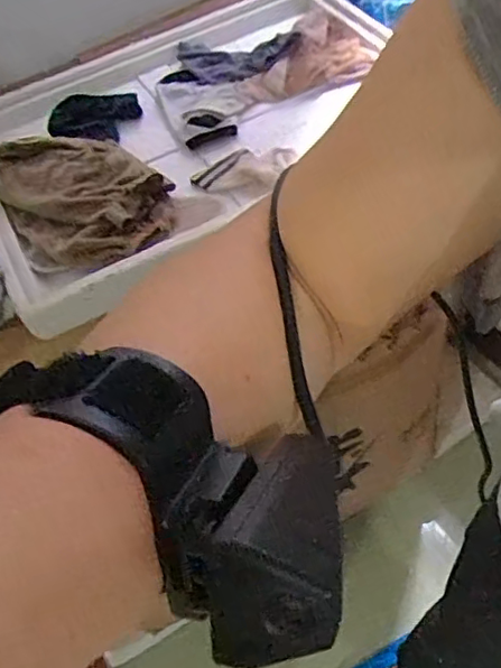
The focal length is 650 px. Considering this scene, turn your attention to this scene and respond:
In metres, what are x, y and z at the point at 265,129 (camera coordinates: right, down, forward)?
(0.021, -0.268, 0.876)

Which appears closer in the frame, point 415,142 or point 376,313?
point 415,142

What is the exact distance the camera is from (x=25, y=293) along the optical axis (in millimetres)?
720

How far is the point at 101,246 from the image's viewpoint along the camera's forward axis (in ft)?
2.469

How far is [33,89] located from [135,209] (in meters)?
0.366

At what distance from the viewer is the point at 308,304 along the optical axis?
25.1 cm

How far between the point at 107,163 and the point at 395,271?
627 mm

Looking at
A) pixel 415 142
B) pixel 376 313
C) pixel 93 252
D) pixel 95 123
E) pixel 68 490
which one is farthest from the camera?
pixel 95 123

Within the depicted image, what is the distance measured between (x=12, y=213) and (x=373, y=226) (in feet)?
2.217

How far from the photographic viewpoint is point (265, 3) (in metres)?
1.062

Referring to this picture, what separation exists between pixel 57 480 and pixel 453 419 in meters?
1.317

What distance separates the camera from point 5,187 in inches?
32.73

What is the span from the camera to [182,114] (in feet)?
2.926

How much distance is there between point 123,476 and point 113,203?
0.652 meters

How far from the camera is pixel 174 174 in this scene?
838mm

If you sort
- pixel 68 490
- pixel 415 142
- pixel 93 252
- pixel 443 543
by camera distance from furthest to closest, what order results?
1. pixel 443 543
2. pixel 93 252
3. pixel 415 142
4. pixel 68 490

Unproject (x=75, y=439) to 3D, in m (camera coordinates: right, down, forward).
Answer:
(-0.039, 0.024, 0.149)

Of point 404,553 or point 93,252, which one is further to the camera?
point 404,553

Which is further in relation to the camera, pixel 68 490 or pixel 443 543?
pixel 443 543

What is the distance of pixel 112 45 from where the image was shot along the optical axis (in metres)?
1.063

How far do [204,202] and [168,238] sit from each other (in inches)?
2.93

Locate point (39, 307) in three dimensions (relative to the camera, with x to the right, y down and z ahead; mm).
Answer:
(-218, -26, 705)

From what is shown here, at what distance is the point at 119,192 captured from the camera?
2.546 ft
